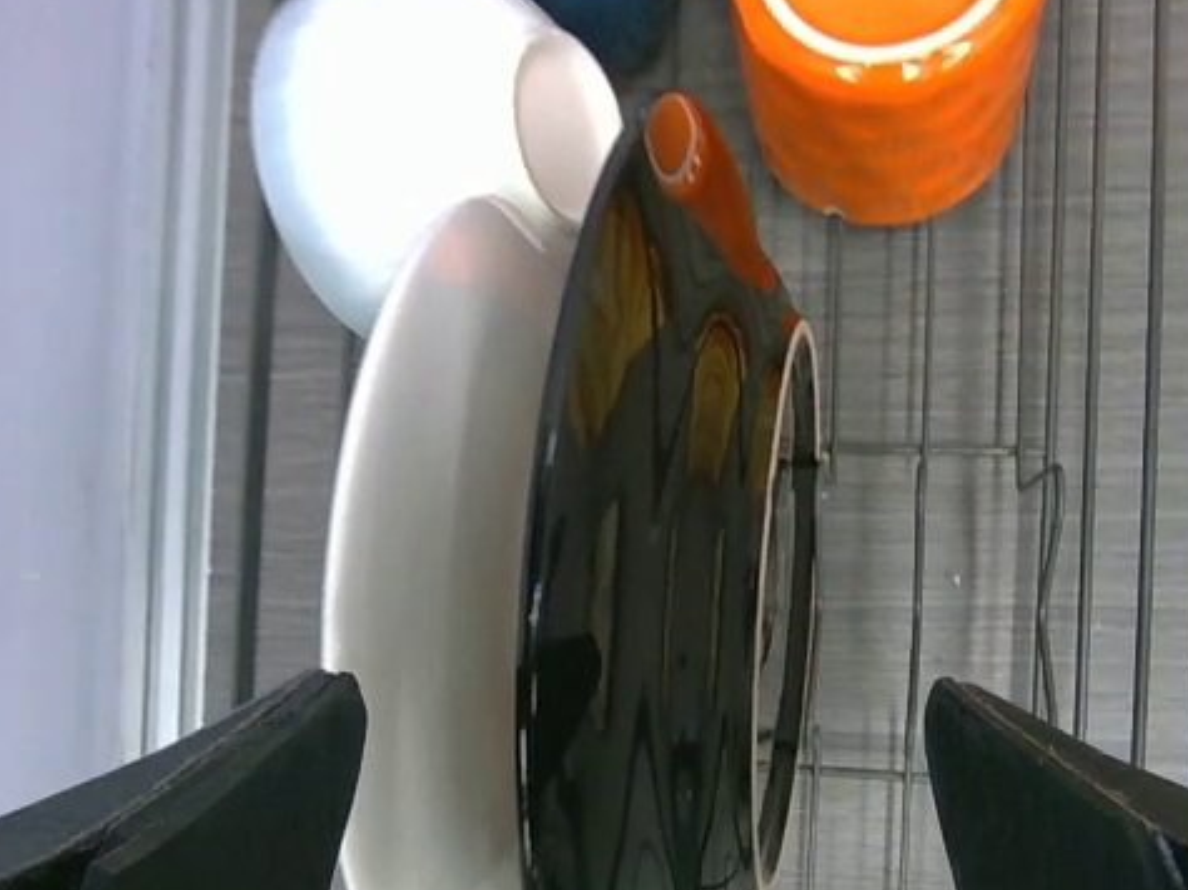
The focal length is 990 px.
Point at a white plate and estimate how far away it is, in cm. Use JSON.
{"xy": [437, 457], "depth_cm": 19.3}
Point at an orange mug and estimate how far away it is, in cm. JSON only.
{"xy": [888, 73], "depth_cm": 24.9}
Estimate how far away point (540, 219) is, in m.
0.271
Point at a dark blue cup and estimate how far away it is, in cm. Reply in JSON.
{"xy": [620, 11], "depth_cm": 30.4}
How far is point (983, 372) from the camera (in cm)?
34.5
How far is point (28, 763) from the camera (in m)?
0.389
